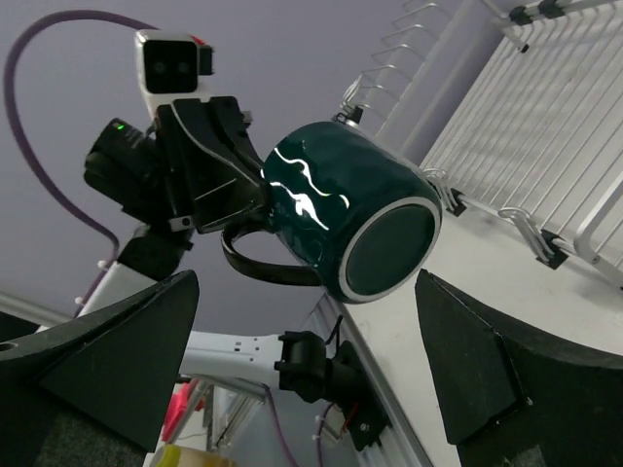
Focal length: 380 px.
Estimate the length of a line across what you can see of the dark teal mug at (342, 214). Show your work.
Actual size ≈ 9.1 cm
Edges: (300, 284), (382, 149)
Size in pixels = √((382 - 300)² + (284 - 149)²) = 158 px
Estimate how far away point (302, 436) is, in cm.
71.3
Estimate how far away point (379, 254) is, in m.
0.205
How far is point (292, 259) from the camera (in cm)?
86.0
